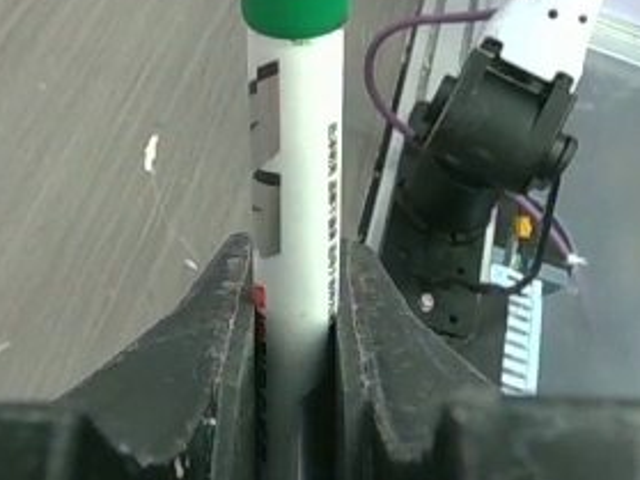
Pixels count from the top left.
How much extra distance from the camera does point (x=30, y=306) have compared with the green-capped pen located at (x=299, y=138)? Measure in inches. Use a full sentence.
The range offset of point (x=30, y=306) beyond the green-capped pen located at (x=299, y=138) is 17.0 inches.
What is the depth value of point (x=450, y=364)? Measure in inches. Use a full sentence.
From where the picture was taken, point (x=450, y=364) is about 3.7 inches away.
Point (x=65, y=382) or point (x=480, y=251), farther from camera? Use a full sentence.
Comparing point (x=480, y=251) and point (x=65, y=382), the more distant object is point (x=480, y=251).
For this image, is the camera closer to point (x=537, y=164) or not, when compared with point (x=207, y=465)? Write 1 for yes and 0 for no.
0
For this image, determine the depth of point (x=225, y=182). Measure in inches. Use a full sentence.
The distance between the camera and point (x=225, y=182) comes out to 24.1 inches.
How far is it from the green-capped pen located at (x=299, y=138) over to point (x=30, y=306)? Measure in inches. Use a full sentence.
The straight-line distance between the green-capped pen located at (x=299, y=138) and point (x=30, y=306) is 18.3 inches.
